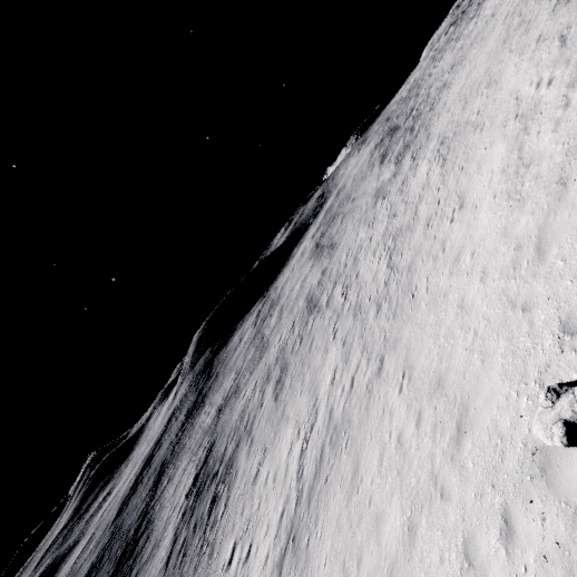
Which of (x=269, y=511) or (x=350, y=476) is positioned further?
(x=269, y=511)

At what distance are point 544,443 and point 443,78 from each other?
121 feet

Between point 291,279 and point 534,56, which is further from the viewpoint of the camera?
point 291,279

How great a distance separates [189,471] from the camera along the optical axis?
44.0m

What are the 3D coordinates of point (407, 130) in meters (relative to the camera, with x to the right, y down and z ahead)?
(11.94, -16.07, 36.35)

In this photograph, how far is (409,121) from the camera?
126 ft

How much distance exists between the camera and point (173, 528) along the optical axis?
125ft

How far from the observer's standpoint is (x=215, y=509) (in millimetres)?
30352

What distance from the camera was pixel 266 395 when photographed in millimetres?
32763

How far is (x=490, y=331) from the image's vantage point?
8613mm

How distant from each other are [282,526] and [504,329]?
15.5 metres

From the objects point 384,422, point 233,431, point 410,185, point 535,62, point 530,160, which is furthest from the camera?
point 233,431

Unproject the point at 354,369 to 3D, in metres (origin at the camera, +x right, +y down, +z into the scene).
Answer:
(3.12, 3.81, 17.51)

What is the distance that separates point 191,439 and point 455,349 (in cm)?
5170

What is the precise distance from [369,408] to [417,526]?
220 inches

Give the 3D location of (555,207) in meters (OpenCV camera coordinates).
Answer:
(5.76, -1.78, 8.08)

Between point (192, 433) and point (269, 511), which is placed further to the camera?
point (192, 433)

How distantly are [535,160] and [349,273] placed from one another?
17761 mm

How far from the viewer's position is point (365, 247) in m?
26.3

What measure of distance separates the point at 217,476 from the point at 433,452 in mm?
30591

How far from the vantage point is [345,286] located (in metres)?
26.4

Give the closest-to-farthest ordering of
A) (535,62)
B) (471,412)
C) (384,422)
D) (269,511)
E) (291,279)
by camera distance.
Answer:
(471,412) < (384,422) < (535,62) < (269,511) < (291,279)

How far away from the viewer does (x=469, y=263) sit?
36.1 feet
